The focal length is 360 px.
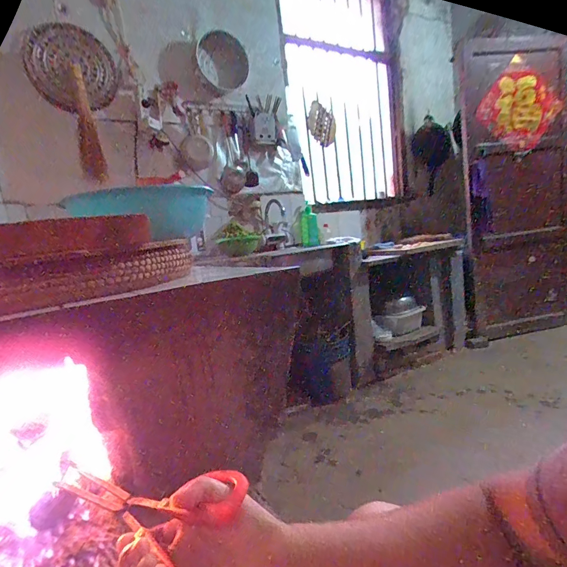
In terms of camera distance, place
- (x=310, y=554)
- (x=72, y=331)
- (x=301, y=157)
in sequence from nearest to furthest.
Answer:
1. (x=310, y=554)
2. (x=72, y=331)
3. (x=301, y=157)

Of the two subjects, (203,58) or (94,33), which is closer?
(94,33)

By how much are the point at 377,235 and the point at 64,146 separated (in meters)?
1.61

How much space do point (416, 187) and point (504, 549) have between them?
5.402 feet

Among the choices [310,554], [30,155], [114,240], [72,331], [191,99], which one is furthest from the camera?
[191,99]

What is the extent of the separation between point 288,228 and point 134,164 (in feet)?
2.52

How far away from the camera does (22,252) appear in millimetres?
509

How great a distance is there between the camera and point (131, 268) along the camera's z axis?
1.971 feet

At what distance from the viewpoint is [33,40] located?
4.347ft

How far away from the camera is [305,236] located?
6.349ft

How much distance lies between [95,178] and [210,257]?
593mm

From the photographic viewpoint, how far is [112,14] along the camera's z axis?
1.42m

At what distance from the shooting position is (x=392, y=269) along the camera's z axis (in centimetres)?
179.9

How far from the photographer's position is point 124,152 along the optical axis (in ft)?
5.08

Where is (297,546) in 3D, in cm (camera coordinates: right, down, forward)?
(1.2, 21.8, 30.0)

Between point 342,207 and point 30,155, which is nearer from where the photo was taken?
point 30,155

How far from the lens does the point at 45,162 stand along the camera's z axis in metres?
1.44

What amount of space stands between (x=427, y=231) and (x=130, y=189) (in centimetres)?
171.8

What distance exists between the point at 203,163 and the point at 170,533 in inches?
62.34

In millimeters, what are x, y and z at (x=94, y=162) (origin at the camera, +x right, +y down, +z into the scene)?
(-792, -506, 1514)

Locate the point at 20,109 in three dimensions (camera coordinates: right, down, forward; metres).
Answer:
(-0.974, -0.644, 1.340)

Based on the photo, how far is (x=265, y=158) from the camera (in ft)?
5.79
